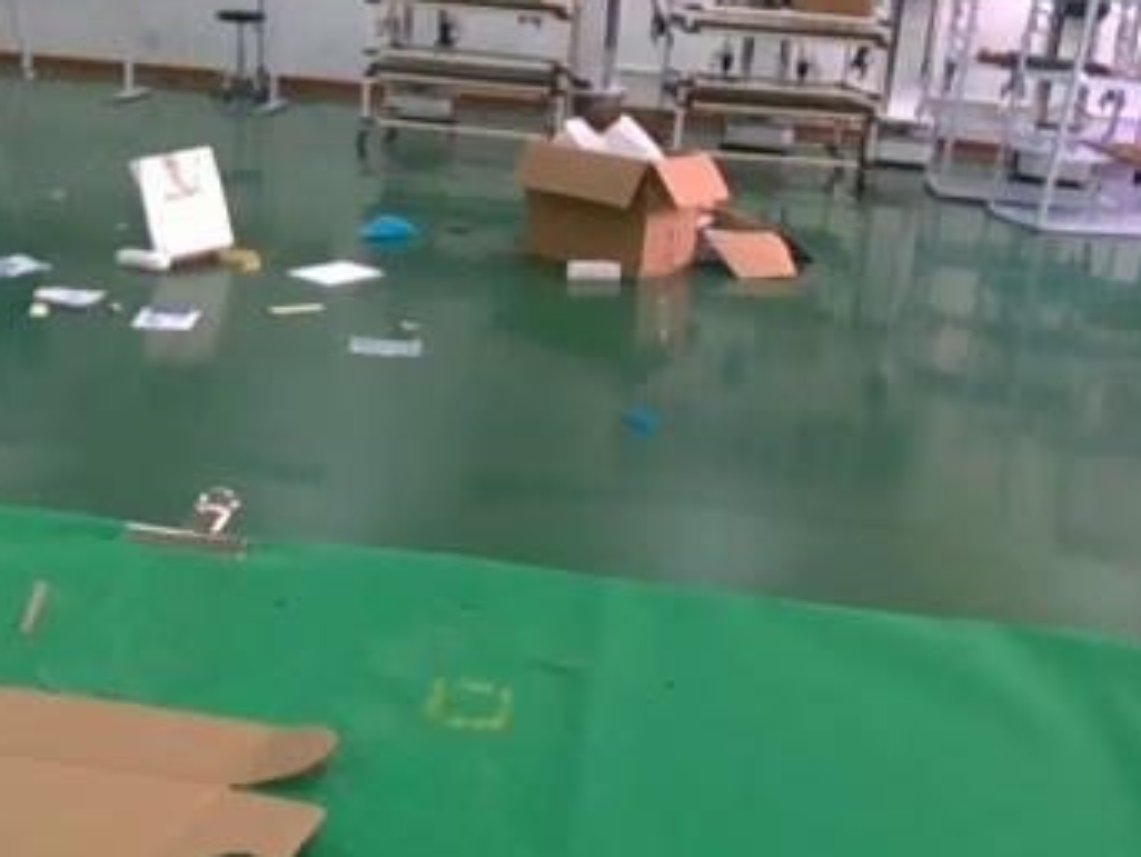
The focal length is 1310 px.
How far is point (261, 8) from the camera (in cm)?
511.9
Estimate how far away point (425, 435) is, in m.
2.696
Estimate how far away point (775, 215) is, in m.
4.414
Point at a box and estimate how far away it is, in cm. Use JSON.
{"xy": [592, 201], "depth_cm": 394.2}
